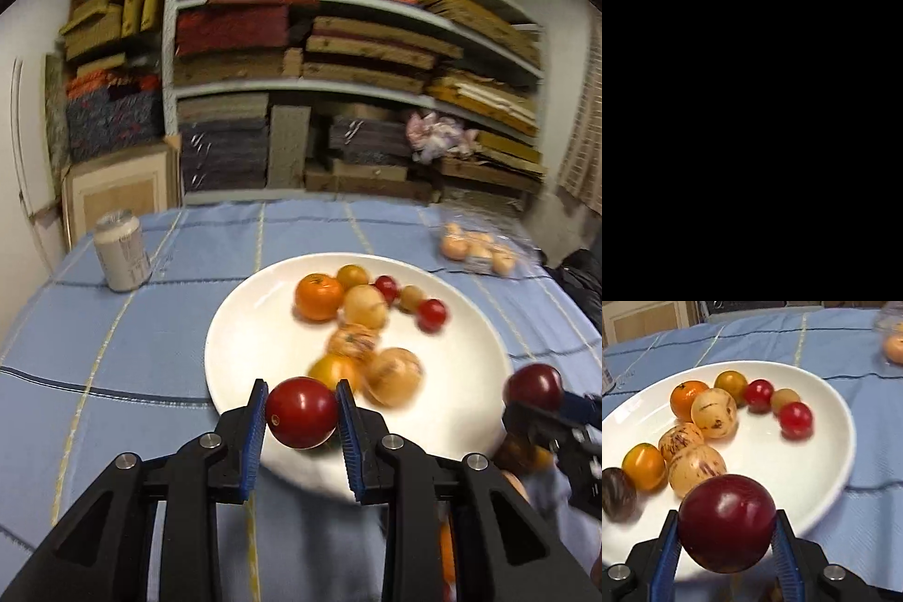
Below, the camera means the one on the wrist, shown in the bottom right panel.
> Would you say the dark red plum at (728, 523) is wider than 5.7 cm?
no
> Distance, the dark fruit at (615, 497) to the dark red plum at (728, 523)?
13.6 cm
> Tell me how far into the scene the dark fruit at (615, 497) sits, measured from the camera.
20.7 cm
> i need the depth for the dark red plum at (728, 523)
10.1 cm
